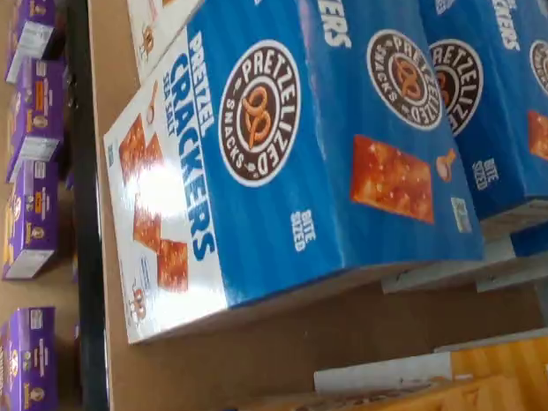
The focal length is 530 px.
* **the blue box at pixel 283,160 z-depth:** 195 millimeters
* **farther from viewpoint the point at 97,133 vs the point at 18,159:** The point at 18,159
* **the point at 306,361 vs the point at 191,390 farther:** The point at 306,361
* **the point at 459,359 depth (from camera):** 279 millimeters
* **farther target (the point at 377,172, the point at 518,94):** The point at 518,94
